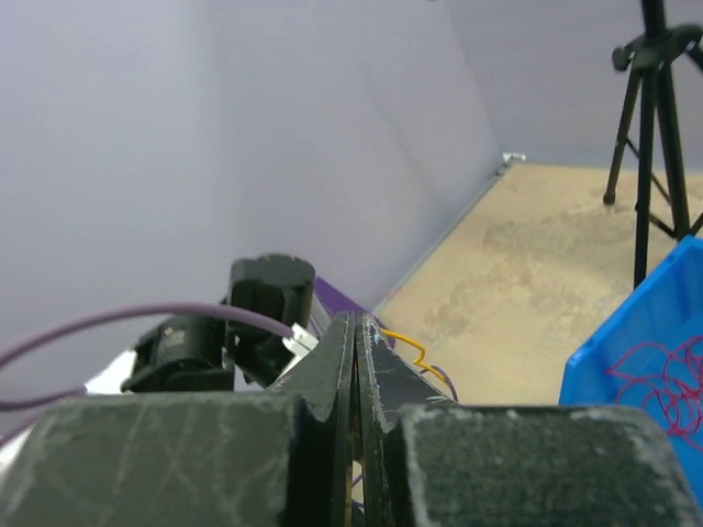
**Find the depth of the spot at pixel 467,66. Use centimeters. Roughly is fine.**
88 centimeters

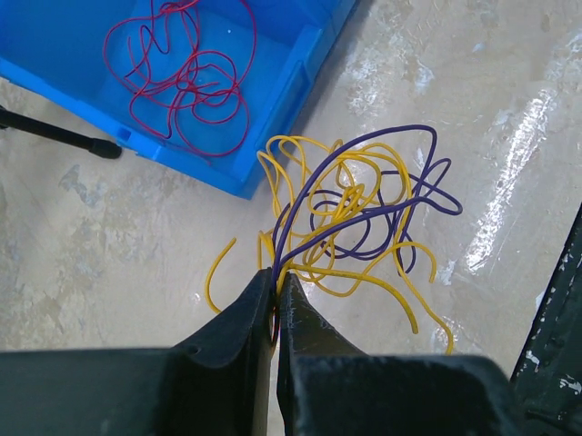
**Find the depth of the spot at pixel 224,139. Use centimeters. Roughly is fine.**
33 centimeters

